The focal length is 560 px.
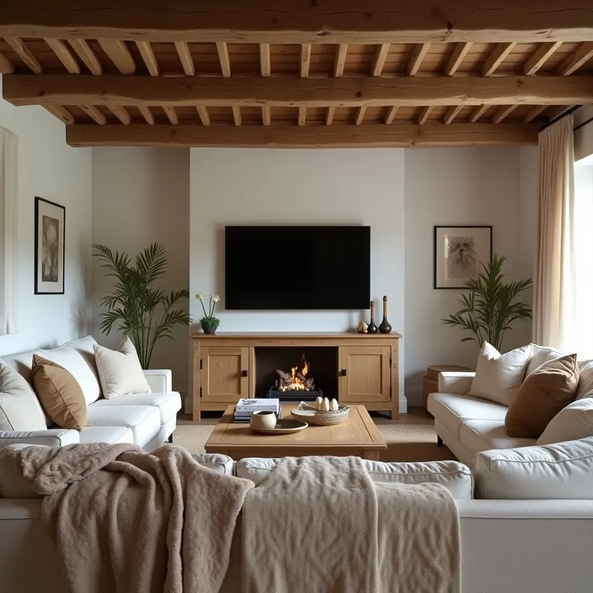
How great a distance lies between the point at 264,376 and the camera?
5773 mm

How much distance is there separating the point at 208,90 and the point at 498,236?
11.5 feet

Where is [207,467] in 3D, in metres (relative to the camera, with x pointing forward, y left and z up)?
(1.62, 0.26, -0.50)

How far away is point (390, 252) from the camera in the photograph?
18.8ft

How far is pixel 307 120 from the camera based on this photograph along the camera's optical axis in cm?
531

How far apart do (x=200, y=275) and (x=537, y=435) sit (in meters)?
3.64

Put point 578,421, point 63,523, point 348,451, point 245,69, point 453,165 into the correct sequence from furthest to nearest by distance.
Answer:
point 453,165
point 245,69
point 348,451
point 578,421
point 63,523

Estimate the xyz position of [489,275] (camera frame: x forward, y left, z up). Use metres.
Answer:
(5.51, -1.90, 0.21)

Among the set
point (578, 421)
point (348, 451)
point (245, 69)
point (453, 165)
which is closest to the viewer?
point (578, 421)

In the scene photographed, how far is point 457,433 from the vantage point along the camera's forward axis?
354 centimetres

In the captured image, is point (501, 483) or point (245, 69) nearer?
point (501, 483)

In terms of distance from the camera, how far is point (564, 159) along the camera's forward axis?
4.64 meters

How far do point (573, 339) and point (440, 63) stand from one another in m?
2.39

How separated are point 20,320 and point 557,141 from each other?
462cm

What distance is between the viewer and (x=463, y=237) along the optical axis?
6027mm

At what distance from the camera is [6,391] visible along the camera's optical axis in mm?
2902

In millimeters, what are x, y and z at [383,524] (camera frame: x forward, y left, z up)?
(1474, -228, -599)

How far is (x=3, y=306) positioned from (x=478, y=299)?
455cm

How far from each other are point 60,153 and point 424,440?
162 inches

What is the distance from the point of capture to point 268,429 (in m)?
3.21

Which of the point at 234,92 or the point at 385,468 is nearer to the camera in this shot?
the point at 385,468

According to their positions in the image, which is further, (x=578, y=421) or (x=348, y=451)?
(x=348, y=451)

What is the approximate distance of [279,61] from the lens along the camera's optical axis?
3.99m
